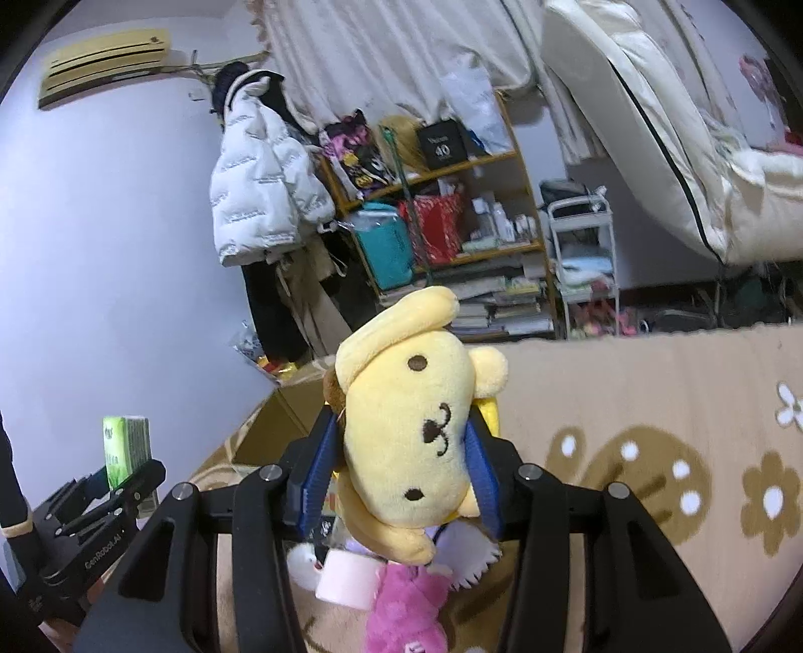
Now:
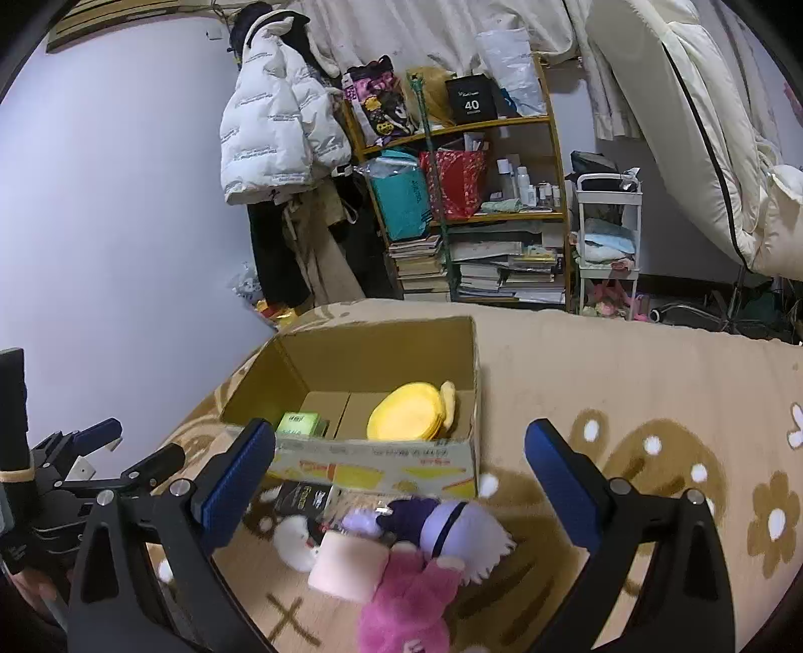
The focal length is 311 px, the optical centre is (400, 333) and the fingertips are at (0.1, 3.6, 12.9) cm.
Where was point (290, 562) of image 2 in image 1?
[299, 583]
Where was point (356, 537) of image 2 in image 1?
[356, 554]
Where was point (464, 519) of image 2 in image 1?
[449, 531]
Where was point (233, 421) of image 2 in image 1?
[246, 463]
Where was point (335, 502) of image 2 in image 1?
[339, 529]
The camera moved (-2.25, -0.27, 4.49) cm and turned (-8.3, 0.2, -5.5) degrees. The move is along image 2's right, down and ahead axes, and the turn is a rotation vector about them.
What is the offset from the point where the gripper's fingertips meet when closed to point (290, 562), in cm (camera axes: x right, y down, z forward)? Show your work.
In image 1: (299, 583)
Lens distortion: too large to triangulate
Depth ≈ 21.4 cm
Right of the camera ≈ -10.1 cm
Down from the camera ≈ 21.0 cm
Offset = (right, down, depth) − fingertips = (-10.1, 21.0, 21.4) − (0.1, 3.6, 12.9) = (-10.2, 17.4, 8.5) cm
Would the fingertips close on that exact spot? no
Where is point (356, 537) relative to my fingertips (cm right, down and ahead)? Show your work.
In image 1: (356, 554)
Lens distortion: too large to triangulate
Depth ≈ 19.1 cm
Right of the camera ≈ -3.2 cm
Down from the camera ≈ 15.0 cm
Offset = (right, down, depth) − fingertips = (-3.2, 15.0, 19.1) − (0.1, 3.6, 12.9) = (-3.3, 11.4, 6.2) cm
Would the fingertips close on that exact spot? no
